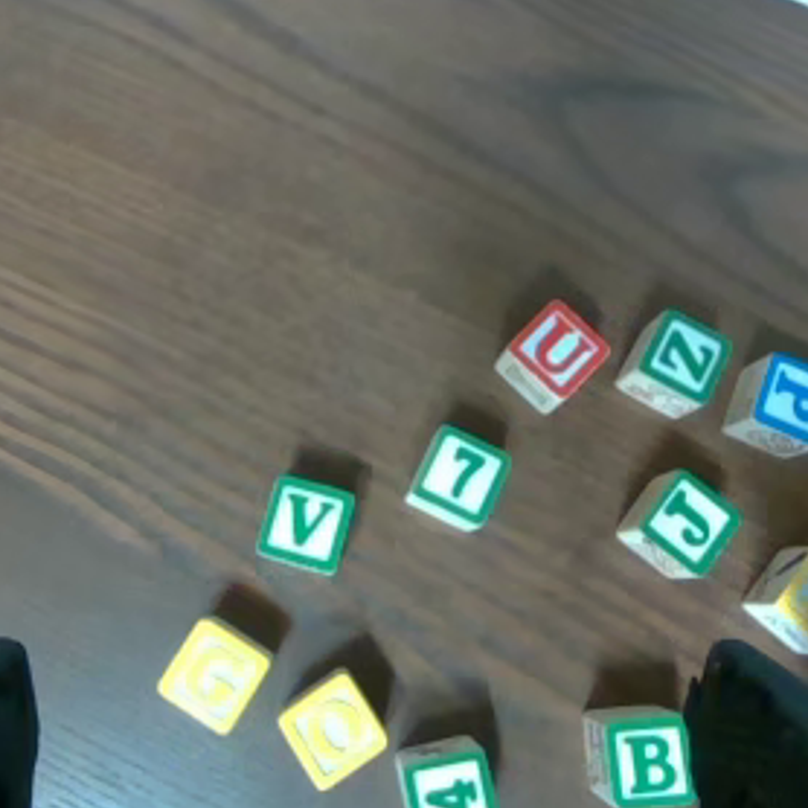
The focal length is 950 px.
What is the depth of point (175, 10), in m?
0.43
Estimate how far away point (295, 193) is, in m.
0.41
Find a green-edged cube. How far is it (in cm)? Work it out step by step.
Position in the image: (460, 478)
Endpoints: (441, 517), (480, 439)
Size in pixels = sqrt((480 - 441)^2 + (517 - 439)^2) = 87 px
Real size: about 3.3 cm
Depth = focal length * real size / size in pixels = 950 * 3.3 / 87 = 36.0 cm
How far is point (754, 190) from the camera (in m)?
0.42
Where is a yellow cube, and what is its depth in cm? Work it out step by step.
Position in the image: (222, 664)
Endpoints: (190, 712), (239, 637)
Size in pixels = sqrt((239 - 190)^2 + (712 - 637)^2) = 90 px
Real size: about 3.1 cm
Depth = focal length * real size / size in pixels = 950 * 3.1 / 90 = 32.7 cm
